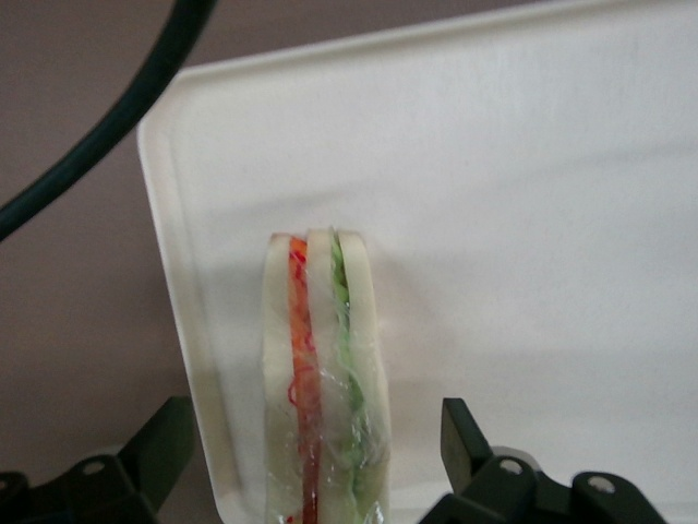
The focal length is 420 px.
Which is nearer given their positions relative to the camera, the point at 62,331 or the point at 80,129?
the point at 80,129

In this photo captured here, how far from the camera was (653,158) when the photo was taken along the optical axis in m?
0.192

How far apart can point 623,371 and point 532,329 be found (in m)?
0.051

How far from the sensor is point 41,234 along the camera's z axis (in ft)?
0.776

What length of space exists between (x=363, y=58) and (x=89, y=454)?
0.282m

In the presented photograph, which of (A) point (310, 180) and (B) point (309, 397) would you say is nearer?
(B) point (309, 397)

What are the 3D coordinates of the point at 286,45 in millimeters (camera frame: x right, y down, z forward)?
(-31, -106, 201)

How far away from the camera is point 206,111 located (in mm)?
210

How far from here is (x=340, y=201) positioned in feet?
0.696

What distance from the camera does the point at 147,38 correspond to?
20.8 cm

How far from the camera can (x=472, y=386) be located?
0.224m

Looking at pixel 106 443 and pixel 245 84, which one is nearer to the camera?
pixel 245 84

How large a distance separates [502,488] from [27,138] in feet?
0.897

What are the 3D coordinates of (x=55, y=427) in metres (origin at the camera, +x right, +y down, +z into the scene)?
(-0.185, 0.100, 0.263)

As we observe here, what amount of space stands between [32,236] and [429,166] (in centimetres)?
22.3

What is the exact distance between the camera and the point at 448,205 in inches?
8.15

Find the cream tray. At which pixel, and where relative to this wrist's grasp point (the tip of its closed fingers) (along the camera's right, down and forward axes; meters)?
(524, 218), offset (0.095, -0.076, 0.041)

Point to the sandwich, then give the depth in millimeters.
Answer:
(322, 372), 176 millimeters

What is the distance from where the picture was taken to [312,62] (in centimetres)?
20.1
